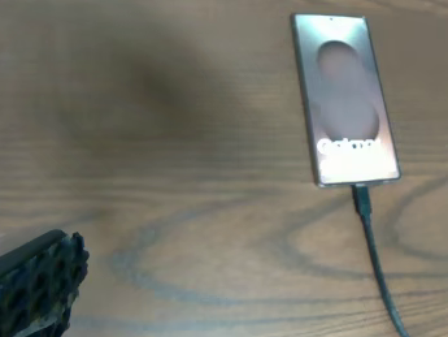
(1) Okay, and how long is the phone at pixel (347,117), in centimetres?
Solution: 15.9 cm.
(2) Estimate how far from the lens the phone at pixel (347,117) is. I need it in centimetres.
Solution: 36.9 cm.
